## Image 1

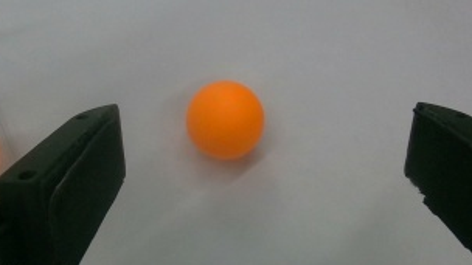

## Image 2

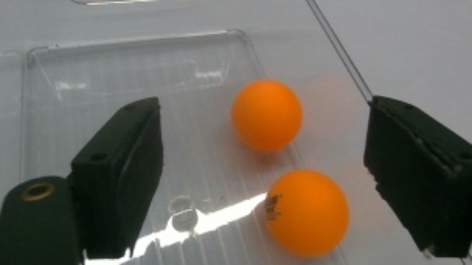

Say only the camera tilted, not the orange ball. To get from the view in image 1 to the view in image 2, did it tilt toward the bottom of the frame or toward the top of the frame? Toward the top of the frame
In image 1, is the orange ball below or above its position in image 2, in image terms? Above
